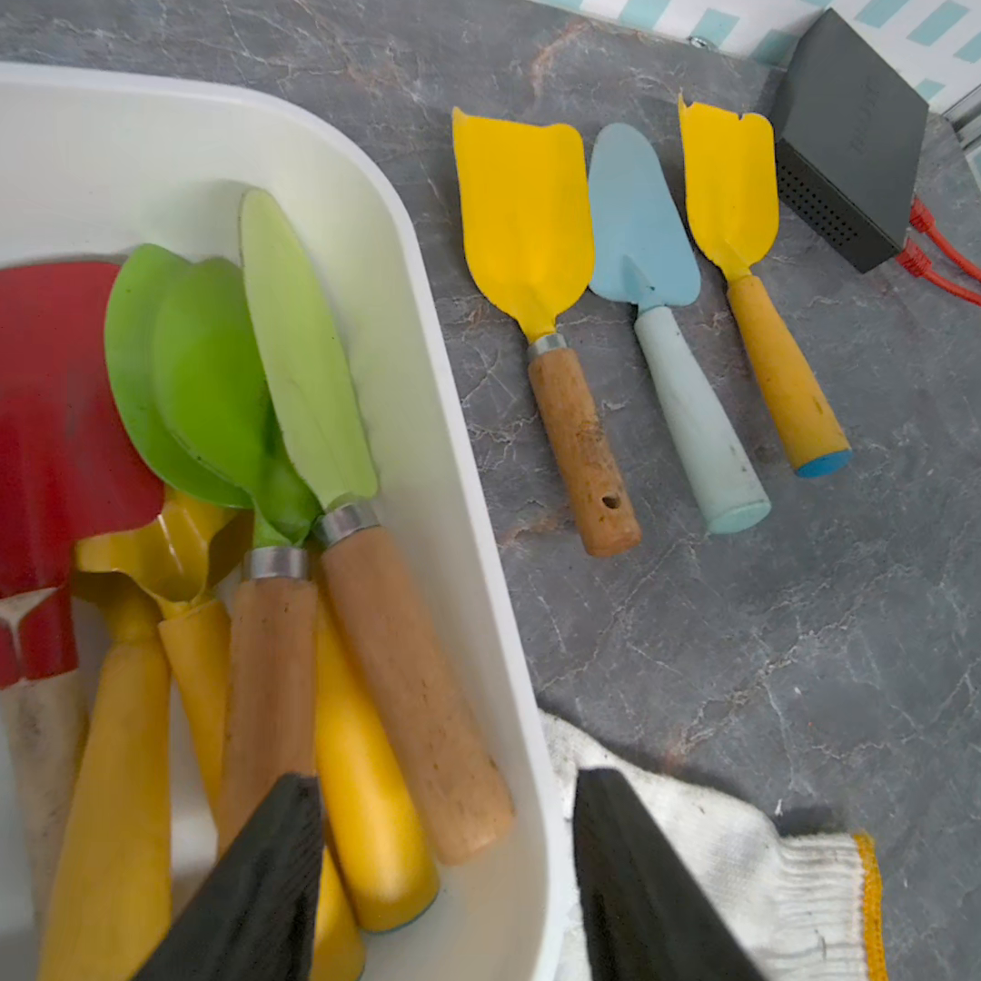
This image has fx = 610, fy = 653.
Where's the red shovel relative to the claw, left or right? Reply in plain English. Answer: Aligning the TCP with the red shovel requires a shift to the left.
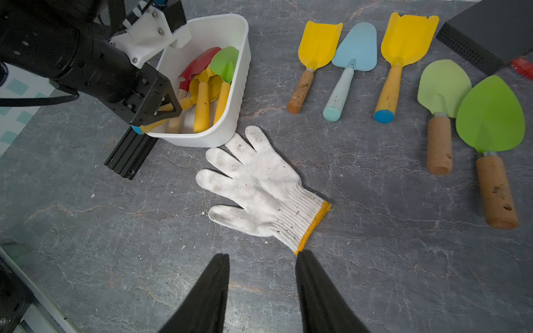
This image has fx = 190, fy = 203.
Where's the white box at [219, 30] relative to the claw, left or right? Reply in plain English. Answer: Aligning the TCP with the white box requires a shift to the left.
